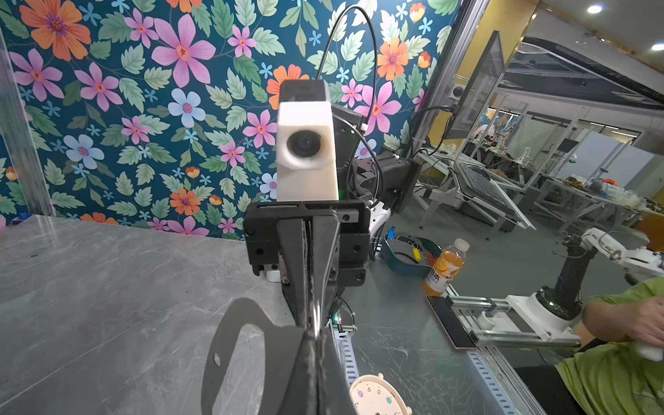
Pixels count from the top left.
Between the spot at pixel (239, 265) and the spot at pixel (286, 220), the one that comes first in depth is the spot at pixel (286, 220).
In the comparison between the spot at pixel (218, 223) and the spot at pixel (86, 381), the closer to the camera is the spot at pixel (86, 381).
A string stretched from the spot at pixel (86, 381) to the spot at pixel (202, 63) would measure 24.8 in.
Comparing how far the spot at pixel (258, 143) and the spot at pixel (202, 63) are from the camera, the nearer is the spot at pixel (202, 63).
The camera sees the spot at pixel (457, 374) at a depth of 22.5 in.
